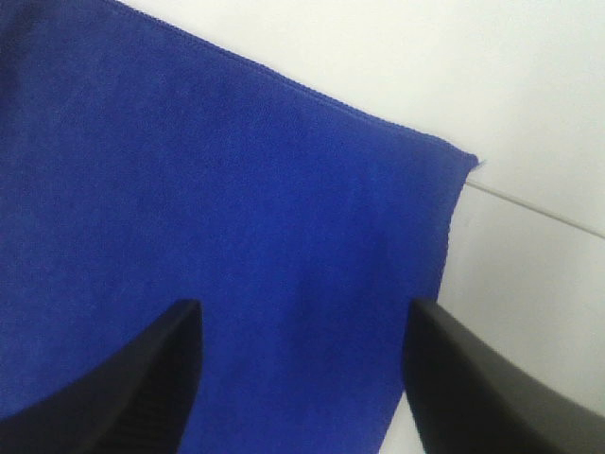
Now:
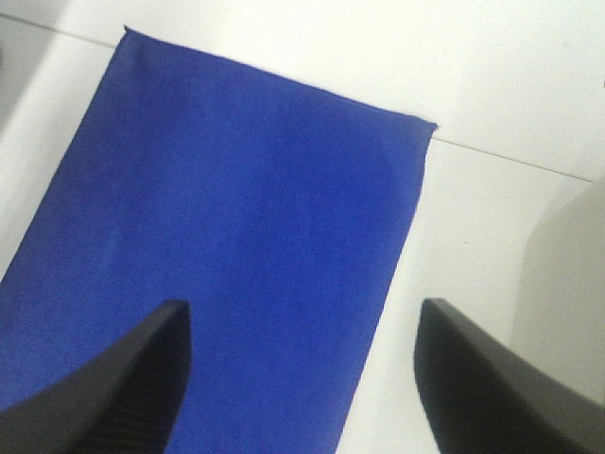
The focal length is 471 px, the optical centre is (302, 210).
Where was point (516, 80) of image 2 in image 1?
out of view
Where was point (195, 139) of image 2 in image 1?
out of view
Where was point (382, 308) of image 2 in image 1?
out of view
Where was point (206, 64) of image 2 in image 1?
out of view
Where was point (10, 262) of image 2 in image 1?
out of view
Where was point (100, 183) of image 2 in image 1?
out of view
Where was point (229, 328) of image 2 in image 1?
out of view
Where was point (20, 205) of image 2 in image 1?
out of view
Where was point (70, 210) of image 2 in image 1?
out of view
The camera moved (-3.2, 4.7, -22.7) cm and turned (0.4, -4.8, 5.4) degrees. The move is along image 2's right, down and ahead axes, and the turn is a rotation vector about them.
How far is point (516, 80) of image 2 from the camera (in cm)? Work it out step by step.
In image 1: out of view, so can't triangulate
Estimated depth ~ 45.6 cm
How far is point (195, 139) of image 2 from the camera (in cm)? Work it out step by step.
In image 1: out of view, so can't triangulate
Estimated depth ~ 47.4 cm
